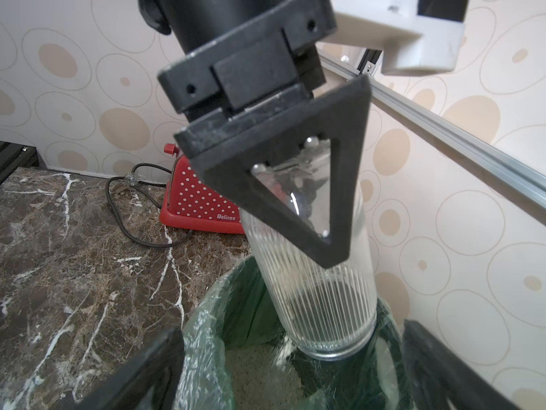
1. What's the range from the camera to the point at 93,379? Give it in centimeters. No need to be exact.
33cm
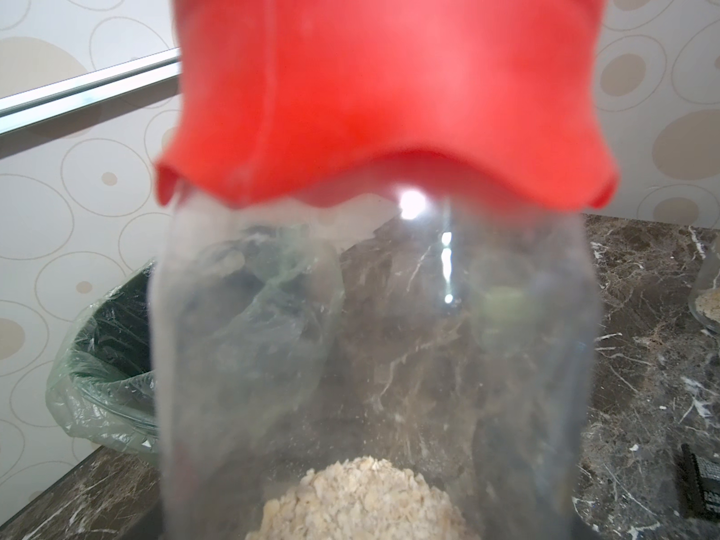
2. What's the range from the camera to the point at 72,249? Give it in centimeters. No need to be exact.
44cm
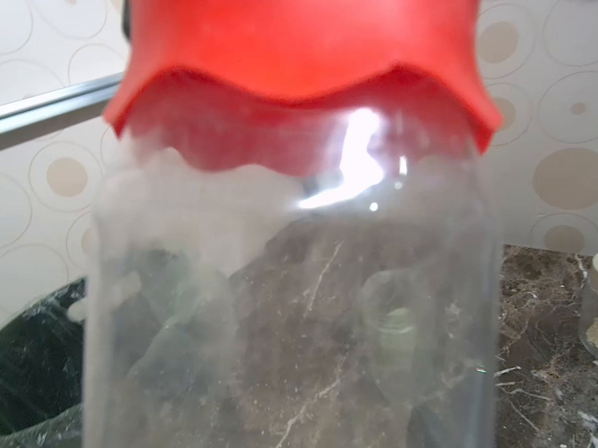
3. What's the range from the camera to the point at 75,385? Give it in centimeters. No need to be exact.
36cm
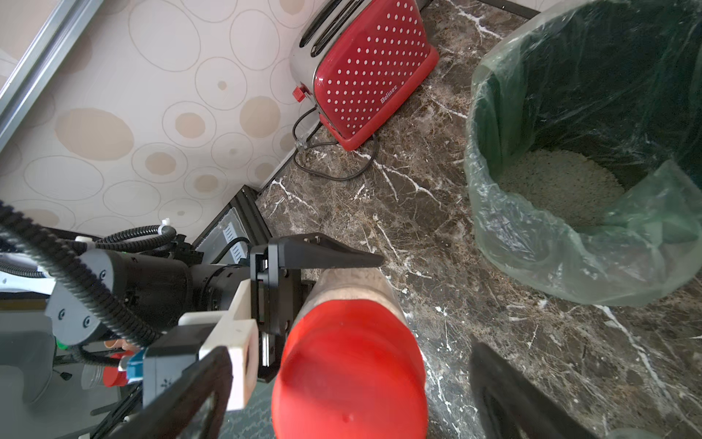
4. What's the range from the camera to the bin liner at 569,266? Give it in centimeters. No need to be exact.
17cm
